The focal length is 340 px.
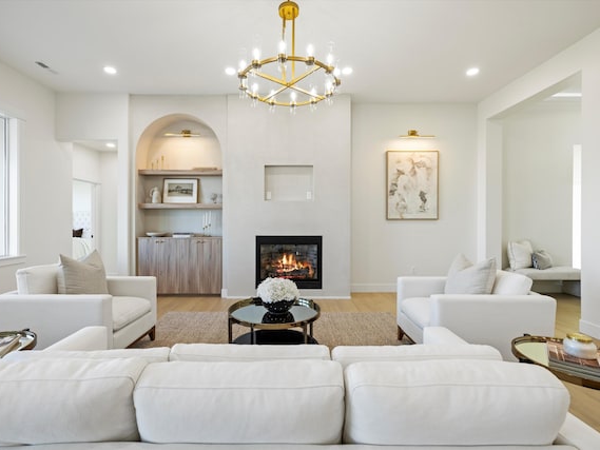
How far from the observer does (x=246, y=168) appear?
4927 millimetres

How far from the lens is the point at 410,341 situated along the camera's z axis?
3.17 metres

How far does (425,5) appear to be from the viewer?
292 centimetres

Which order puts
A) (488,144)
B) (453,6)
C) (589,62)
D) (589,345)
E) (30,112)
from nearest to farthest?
1. (589,345)
2. (453,6)
3. (589,62)
4. (30,112)
5. (488,144)

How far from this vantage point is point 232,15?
2989mm

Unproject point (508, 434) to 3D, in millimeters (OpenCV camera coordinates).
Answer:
(494, 498, 817)

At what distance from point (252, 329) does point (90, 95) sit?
4460mm

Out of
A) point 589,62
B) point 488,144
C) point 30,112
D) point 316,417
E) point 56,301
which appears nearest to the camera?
point 316,417

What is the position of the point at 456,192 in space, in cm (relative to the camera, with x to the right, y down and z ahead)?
(248, -52, 546)

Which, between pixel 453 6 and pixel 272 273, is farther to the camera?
pixel 272 273

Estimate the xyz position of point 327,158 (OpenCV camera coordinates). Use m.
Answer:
(0.40, -0.98, 4.97)

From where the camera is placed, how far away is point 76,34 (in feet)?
10.7

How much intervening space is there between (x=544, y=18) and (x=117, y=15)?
386cm

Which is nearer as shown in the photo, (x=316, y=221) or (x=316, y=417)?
(x=316, y=417)

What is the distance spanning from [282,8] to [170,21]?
1131mm

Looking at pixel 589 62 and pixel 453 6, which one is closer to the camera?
pixel 453 6

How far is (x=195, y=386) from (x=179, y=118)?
515 cm

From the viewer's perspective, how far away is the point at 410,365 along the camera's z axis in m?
0.91

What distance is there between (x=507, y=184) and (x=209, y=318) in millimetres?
4888

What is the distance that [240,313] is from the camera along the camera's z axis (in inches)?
105

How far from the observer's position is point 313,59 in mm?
2386

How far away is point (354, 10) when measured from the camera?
2944mm

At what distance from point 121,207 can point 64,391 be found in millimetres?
4620
